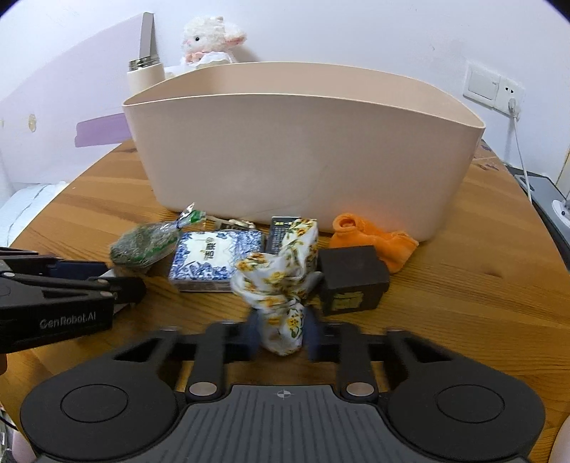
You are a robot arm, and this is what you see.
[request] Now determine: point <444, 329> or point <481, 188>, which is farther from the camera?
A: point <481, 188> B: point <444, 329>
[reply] A
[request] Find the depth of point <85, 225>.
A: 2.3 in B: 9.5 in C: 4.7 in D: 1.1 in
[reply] B
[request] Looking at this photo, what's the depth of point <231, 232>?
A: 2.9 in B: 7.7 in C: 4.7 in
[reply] B
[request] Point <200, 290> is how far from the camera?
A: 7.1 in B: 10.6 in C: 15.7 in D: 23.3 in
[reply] A
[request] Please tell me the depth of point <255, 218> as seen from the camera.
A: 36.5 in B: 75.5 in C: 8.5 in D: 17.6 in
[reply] C
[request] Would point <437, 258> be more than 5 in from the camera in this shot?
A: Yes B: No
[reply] A
